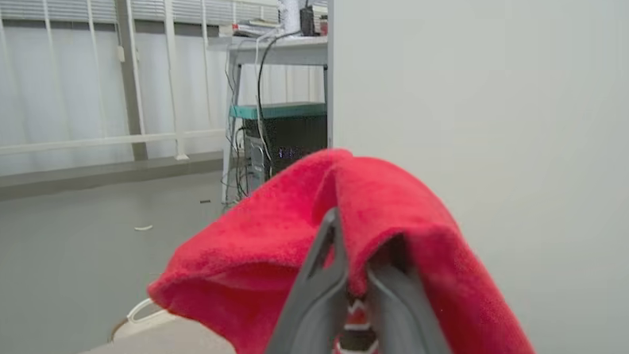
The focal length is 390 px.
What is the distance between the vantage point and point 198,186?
229.9cm

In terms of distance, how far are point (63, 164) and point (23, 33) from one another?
673mm

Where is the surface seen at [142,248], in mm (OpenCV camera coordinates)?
(-674, 283, 1614)

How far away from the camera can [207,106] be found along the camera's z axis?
2.51 meters

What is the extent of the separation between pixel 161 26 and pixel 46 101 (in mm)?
705

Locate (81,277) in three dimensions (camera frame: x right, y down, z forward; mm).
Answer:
(-799, 346, 1417)

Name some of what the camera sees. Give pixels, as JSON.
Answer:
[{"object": "red garment", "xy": [289, 248]}]

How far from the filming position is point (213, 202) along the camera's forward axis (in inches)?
80.59

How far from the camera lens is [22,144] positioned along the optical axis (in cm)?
214.1

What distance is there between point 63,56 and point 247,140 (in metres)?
1.14

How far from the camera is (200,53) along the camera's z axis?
238.0cm

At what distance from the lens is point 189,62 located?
238.7 centimetres

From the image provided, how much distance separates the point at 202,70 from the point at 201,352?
88.03 inches

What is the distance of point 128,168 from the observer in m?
2.36

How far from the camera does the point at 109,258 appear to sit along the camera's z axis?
1.55m
